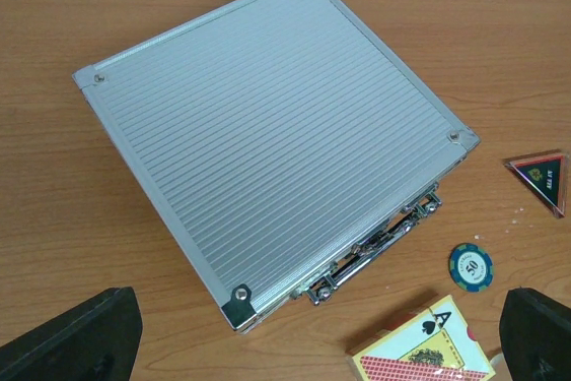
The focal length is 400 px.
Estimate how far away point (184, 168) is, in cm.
24.5
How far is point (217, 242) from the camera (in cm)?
22.9
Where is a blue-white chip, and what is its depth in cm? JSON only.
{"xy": [471, 263], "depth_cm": 33.3}
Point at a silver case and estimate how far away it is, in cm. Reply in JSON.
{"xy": [275, 132], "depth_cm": 26.1}
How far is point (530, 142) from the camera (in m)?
0.389
